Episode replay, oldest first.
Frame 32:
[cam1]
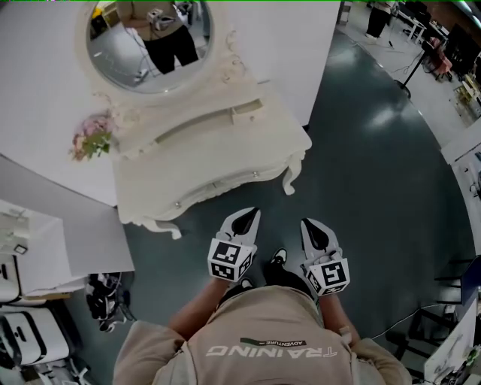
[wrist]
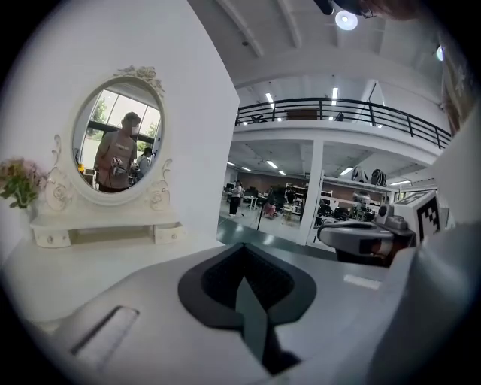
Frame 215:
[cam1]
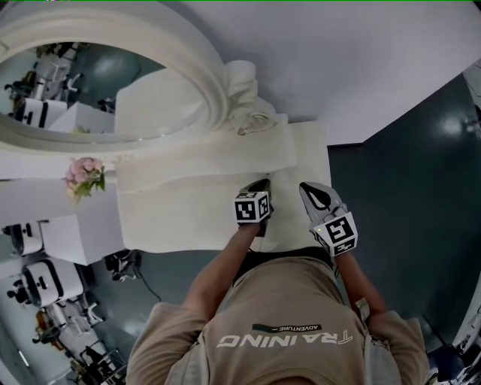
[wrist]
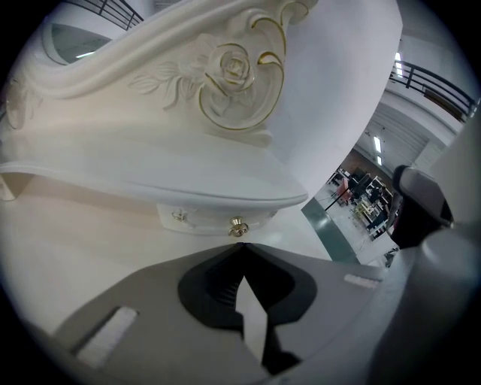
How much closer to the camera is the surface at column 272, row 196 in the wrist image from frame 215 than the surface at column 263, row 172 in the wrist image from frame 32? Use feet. 15 ft.
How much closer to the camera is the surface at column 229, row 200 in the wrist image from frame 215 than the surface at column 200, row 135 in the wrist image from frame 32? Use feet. 2 ft.
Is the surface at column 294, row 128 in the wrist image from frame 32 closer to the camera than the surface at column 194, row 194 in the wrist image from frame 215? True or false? False.
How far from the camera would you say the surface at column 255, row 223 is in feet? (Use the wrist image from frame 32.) ~12 ft.
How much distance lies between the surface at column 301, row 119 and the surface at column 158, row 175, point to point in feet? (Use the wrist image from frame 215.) ~1 ft.
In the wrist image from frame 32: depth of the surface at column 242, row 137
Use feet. ~10 ft.
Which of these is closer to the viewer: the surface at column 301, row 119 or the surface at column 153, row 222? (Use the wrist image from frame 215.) The surface at column 153, row 222.
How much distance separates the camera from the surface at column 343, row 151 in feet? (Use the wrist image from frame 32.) ~8 ft.
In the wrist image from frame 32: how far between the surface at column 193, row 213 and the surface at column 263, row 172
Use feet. ~14 ft.
